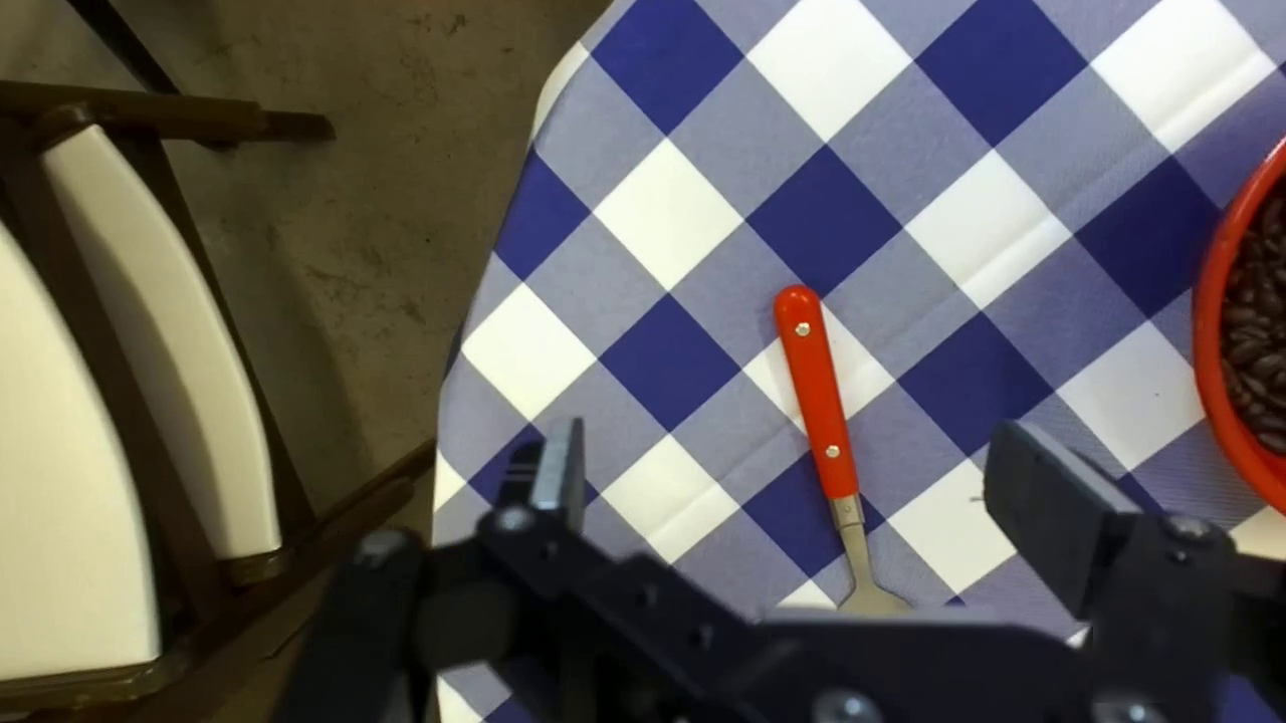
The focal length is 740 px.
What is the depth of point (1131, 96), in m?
0.255
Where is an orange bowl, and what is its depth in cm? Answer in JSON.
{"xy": [1230, 428], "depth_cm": 22.1}
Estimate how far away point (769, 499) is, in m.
0.304
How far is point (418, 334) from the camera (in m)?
1.091
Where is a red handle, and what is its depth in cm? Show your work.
Pixel: (801, 327)
Opposite edges: (792, 286), (838, 498)
Size in pixels = sqrt((838 - 792)^2 + (498 - 286)^2) = 217 px
Real size ≈ 8.6 cm
Distance = focal length * real size / size in pixels = 740 * 8.6 / 217 = 29.3 cm
